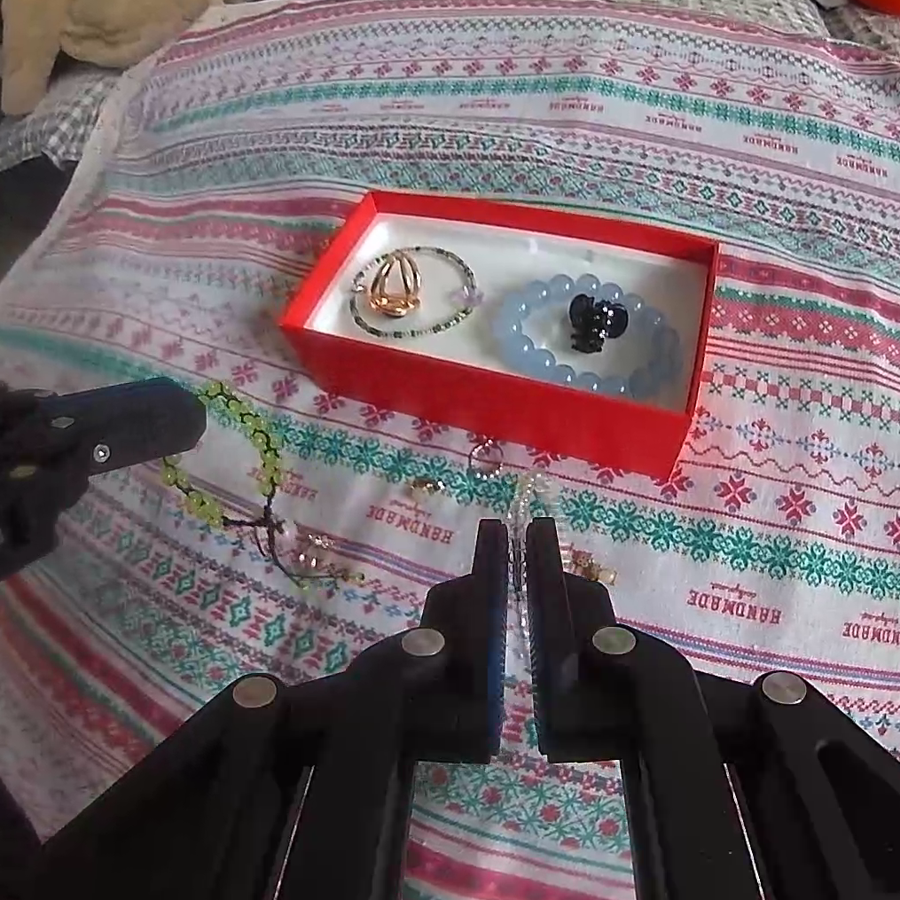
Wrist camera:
Edge to edge, the red box at [480, 393] spans 0.110 meters.
Judging by eye, the red box at [480, 393] is 0.217 meters from the camera.
